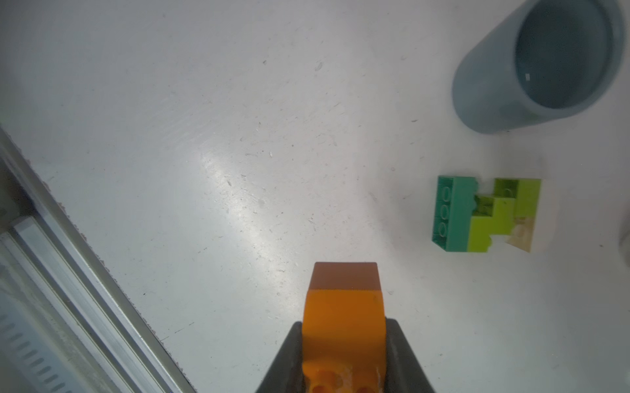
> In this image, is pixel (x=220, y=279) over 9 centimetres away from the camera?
Yes
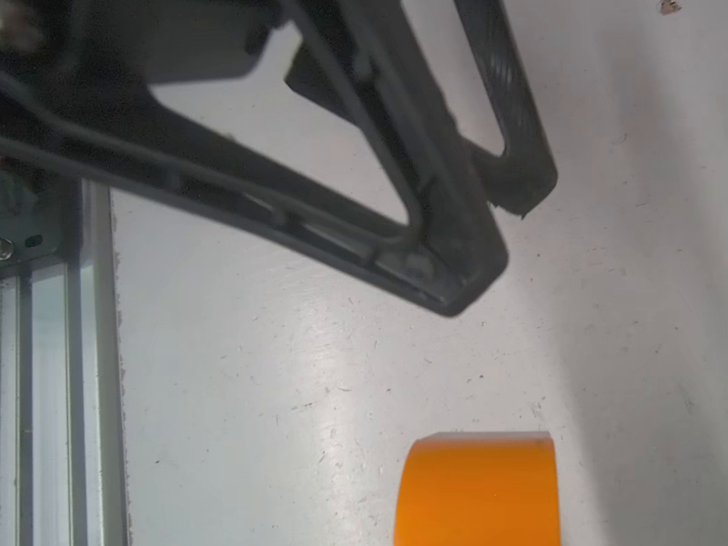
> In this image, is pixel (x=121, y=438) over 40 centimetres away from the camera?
No
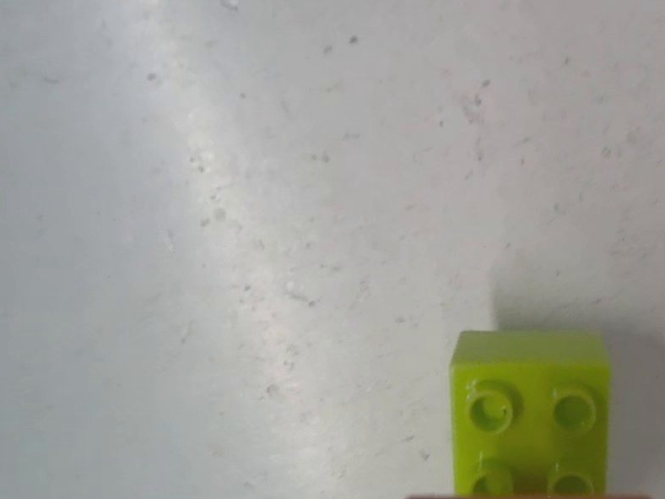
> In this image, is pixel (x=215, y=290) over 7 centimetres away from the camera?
Yes
